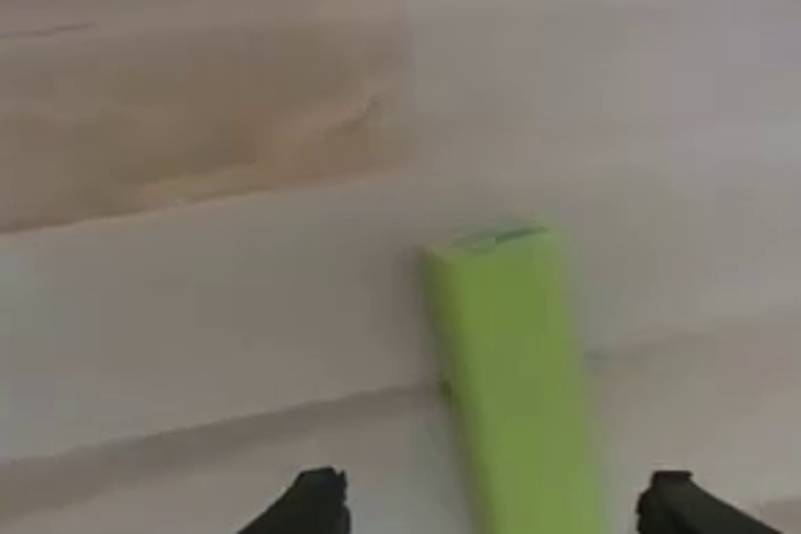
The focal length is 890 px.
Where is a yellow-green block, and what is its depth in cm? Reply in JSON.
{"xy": [496, 273], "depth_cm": 16.8}
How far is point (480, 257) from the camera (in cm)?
16.7
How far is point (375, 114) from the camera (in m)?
0.169
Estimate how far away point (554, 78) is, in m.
0.173
